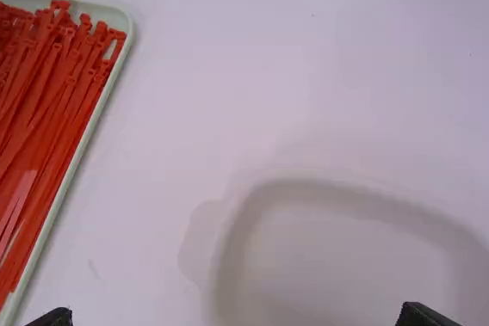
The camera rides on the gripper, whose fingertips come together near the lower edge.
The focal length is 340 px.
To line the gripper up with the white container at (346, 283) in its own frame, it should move 8 centimetres to the right and 10 centimetres down.
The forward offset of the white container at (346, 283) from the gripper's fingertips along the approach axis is 14 centimetres.
